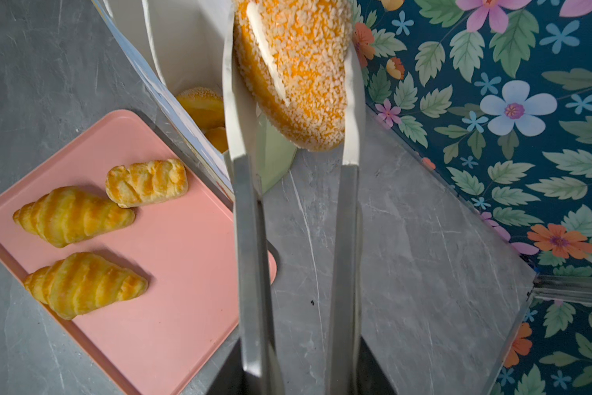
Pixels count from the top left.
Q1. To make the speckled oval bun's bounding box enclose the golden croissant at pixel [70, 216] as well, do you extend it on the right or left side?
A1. Left.

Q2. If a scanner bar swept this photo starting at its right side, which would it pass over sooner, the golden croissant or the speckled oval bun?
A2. The speckled oval bun.

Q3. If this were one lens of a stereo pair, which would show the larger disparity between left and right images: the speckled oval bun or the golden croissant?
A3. The speckled oval bun.

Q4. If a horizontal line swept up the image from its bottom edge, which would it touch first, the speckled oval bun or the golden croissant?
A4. The golden croissant.

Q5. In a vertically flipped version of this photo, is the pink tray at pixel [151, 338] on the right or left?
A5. Left.

